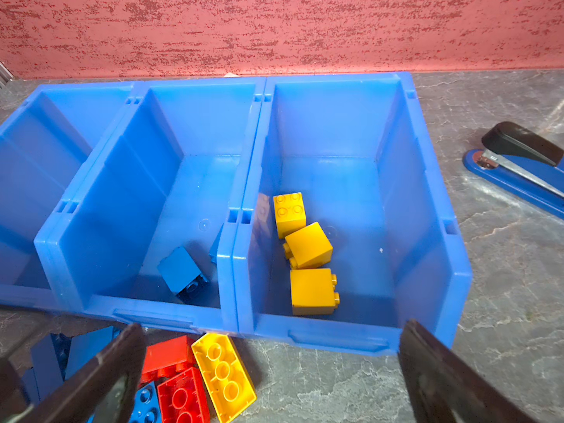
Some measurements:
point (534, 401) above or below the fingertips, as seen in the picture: Below.
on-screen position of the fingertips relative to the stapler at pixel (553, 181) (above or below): Below.
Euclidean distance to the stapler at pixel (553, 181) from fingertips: 0.352 metres.
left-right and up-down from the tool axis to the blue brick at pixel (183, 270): Left: 0.088 metres and down: 0.095 metres.
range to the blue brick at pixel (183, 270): 0.262 metres.
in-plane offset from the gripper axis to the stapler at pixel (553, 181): Right: 0.297 metres and down: 0.024 metres.
